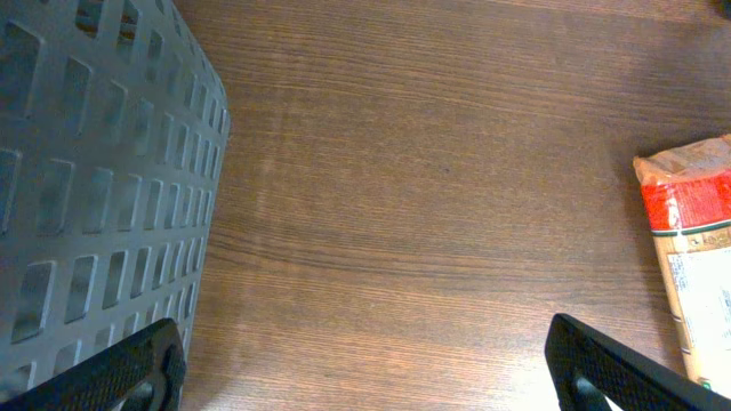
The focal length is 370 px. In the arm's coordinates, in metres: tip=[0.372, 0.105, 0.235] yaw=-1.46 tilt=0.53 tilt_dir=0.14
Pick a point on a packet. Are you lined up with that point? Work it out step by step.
Packet: pixel (692, 252)
Spot straight below the gripper: (369, 262)
Error right in the image: about 0.267 m
Error up in the image: about 0.015 m
Image right, in the arm's axes = (cos(yaw), sin(yaw)) = (cos(-1.46), sin(-1.46)) = (0.111, -0.994)
Image up, in the arm's axes = (-sin(yaw), cos(yaw)) = (0.994, 0.111)
Move = error right * image right + error up * image up = 0.267 * (0.111, -0.994) + 0.015 * (0.994, 0.111) = (0.045, -0.264) m
Target = tip + move = (0.372, 0.105) + (0.045, -0.264) = (0.417, -0.159) m
Length of the move = sqrt(0.045^2 + (-0.264)^2) = 0.268 m
Lined up (within 0.02 m)? 0.268 >= 0.02, so no
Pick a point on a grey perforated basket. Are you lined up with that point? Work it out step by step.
Grey perforated basket: pixel (91, 171)
Spot straight below the gripper: (369, 262)
Error right in the image: about -0.125 m
Error up in the image: about 0.053 m
Image right, in the arm's axes = (cos(yaw), sin(yaw)) = (cos(-1.46), sin(-1.46)) = (0.111, -0.994)
Image up, in the arm's axes = (-sin(yaw), cos(yaw)) = (0.994, 0.111)
Move = error right * image right + error up * image up = -0.125 * (0.111, -0.994) + 0.053 * (0.994, 0.111) = (0.039, 0.130) m
Target = tip + move = (0.372, 0.105) + (0.039, 0.130) = (0.411, 0.235) m
Length of the move = sqrt(0.039^2 + 0.130^2) = 0.136 m
Lined up (within 0.02 m)? 0.136 >= 0.02, so no
